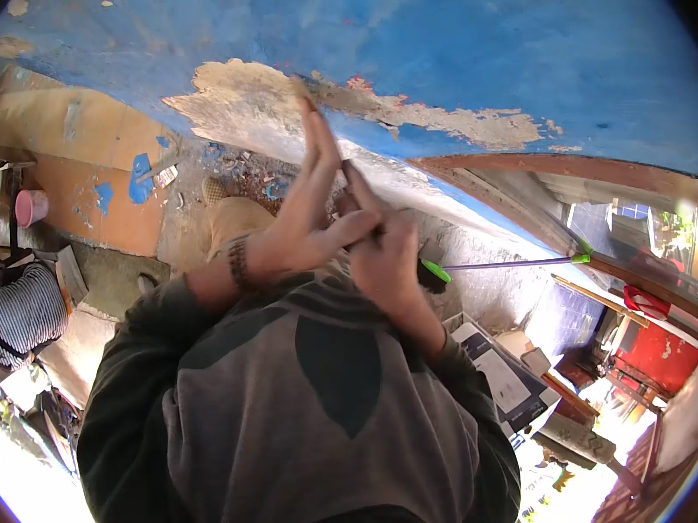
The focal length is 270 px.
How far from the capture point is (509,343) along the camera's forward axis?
1897 mm

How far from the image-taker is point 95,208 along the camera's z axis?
88.5 cm

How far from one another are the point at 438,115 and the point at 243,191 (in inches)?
41.05

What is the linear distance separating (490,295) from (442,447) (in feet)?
5.820

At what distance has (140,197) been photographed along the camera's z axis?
0.964 meters

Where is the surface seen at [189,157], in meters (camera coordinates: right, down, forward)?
(-0.700, -0.455, 0.969)

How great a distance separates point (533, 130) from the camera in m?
0.144

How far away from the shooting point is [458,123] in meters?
0.198

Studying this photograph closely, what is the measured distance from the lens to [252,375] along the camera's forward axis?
0.163 m

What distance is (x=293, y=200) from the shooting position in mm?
236

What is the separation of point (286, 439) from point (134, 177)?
1.354 m

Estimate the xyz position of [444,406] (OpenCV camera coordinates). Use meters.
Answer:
(0.087, 0.131, 0.208)

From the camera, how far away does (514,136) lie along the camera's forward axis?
171 millimetres

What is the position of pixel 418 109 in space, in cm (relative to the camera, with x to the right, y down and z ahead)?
(6.3, -13.2, 20.3)

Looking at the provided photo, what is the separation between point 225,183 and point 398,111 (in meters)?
1.022

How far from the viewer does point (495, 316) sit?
178.5 cm
